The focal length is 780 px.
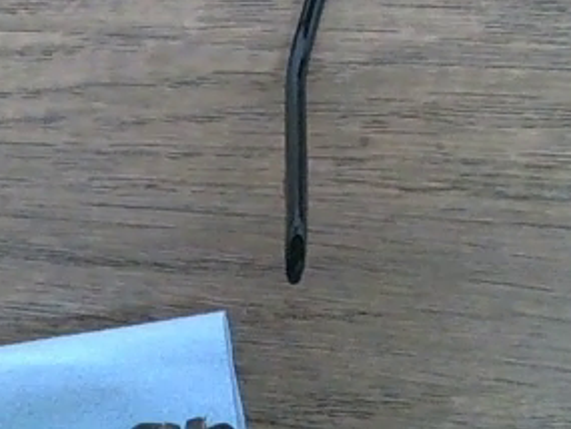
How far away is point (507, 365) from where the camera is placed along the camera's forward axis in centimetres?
12.2

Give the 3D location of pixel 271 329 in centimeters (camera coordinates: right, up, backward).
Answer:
(-0.2, -1.8, -12.2)

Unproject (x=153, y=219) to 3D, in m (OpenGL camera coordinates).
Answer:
(-0.021, -0.001, -0.124)

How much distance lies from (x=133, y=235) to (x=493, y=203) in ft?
0.182

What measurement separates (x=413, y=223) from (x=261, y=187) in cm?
2.4

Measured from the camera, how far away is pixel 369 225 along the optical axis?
0.405 feet

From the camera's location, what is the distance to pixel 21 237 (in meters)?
0.123

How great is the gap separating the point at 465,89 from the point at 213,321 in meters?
0.053

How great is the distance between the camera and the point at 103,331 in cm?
12.1

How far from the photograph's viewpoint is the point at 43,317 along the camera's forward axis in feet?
0.401

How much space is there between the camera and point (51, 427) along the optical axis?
0.117 meters

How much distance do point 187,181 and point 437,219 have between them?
0.128 ft

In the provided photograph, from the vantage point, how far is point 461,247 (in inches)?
4.85

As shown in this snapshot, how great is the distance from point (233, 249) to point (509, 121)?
0.153 ft

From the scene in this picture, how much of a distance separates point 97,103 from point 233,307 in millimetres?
40

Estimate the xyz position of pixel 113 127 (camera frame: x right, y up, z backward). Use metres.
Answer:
(-0.028, 0.014, -0.125)

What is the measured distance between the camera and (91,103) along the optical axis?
125mm

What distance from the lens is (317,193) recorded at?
0.124 meters
